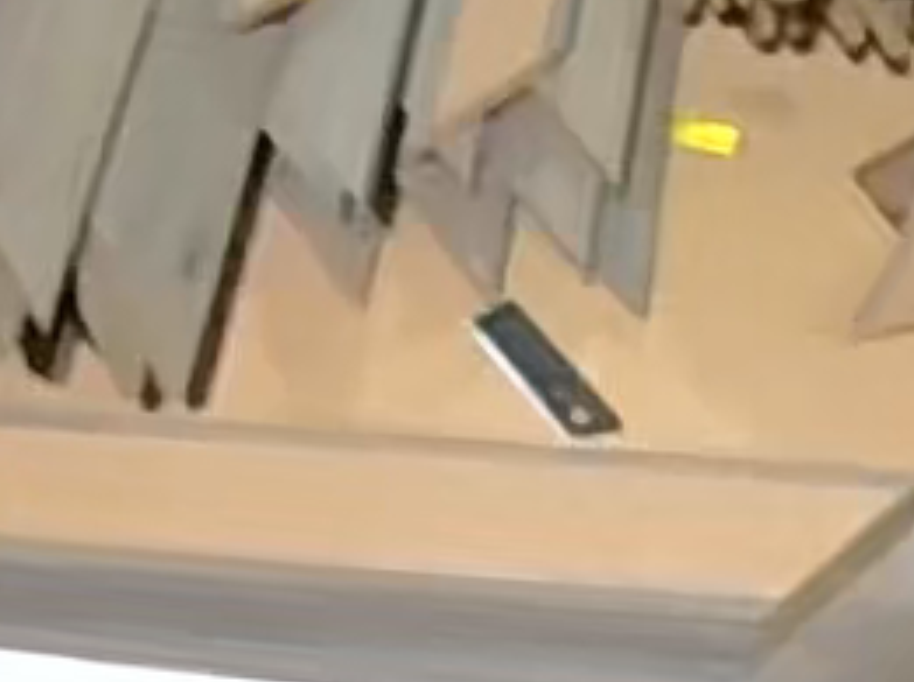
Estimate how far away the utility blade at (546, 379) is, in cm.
63.4
